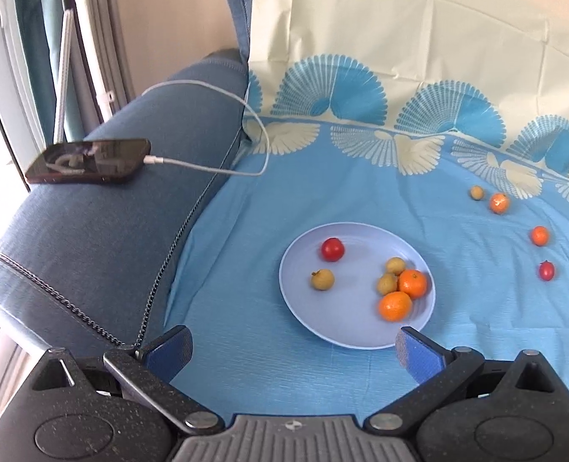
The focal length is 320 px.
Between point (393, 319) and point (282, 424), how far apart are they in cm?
31.0

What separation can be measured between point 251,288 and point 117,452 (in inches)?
13.49

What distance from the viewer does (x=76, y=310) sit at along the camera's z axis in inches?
8.59

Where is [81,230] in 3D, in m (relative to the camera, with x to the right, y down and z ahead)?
(-0.194, -0.004, 0.256)

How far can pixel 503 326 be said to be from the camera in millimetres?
327

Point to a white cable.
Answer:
[221, 170]

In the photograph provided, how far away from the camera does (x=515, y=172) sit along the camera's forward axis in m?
0.586

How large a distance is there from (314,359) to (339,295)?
90 mm

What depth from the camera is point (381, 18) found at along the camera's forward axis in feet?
1.768

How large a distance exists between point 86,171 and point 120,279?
12.8 cm

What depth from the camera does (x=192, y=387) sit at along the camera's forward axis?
0.959ft

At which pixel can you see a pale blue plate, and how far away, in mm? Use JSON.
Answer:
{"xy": [347, 321], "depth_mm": 345}

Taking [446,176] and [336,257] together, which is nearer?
[336,257]

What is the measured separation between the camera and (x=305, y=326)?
31.6 cm

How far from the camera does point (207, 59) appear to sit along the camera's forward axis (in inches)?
26.89

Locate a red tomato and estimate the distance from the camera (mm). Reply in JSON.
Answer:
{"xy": [332, 249], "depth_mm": 407}

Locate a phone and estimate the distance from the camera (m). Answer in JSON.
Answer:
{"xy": [88, 161], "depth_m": 0.302}

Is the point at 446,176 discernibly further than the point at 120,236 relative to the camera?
Yes

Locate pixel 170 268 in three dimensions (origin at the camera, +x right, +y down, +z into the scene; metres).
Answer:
(-0.145, 0.046, 0.379)

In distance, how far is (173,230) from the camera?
0.388 m
